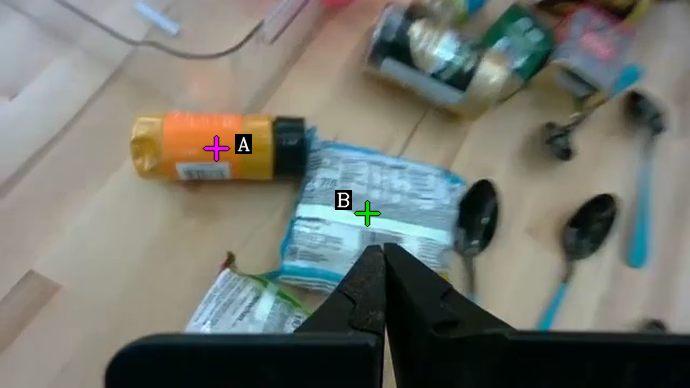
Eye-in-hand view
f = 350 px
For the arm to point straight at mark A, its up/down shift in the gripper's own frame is 0.3 inches up.
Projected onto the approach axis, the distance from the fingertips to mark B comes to 5.3 inches.
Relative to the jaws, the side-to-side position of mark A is 3.9 inches left.
